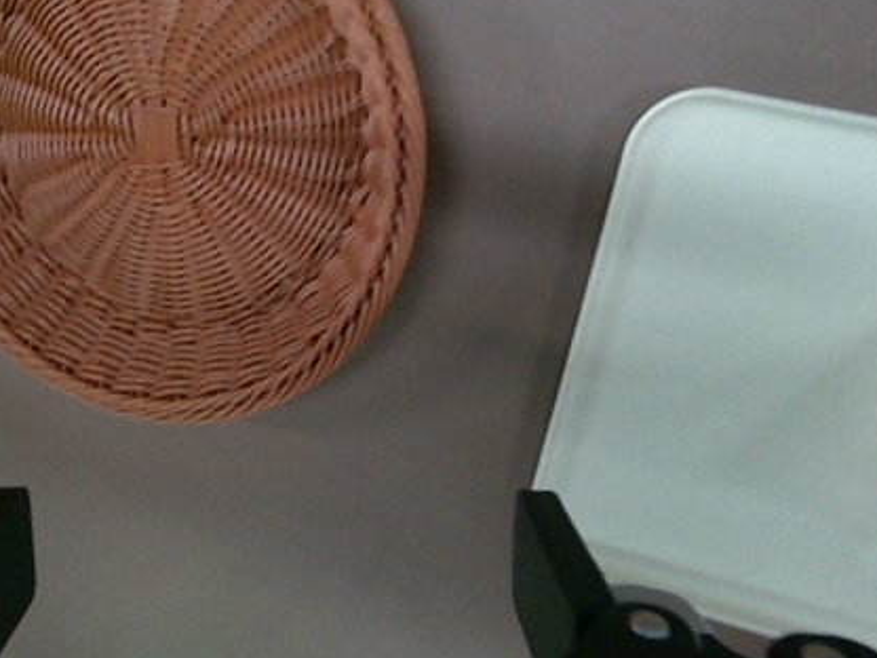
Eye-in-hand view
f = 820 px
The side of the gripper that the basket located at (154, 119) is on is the left.
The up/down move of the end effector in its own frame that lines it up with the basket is 6.8cm up.
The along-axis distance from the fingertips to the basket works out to 28.6cm.
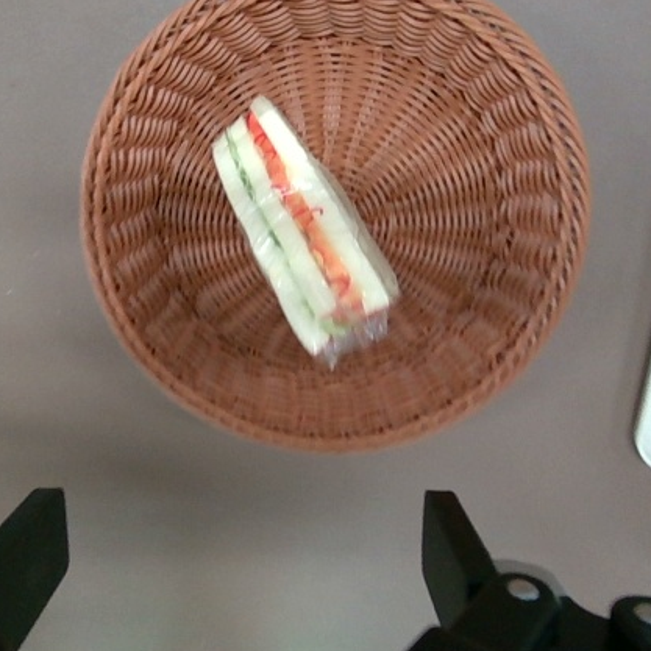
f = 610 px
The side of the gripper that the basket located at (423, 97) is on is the right.
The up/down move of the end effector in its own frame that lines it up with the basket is 14.1cm up.
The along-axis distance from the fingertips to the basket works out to 22.3cm.
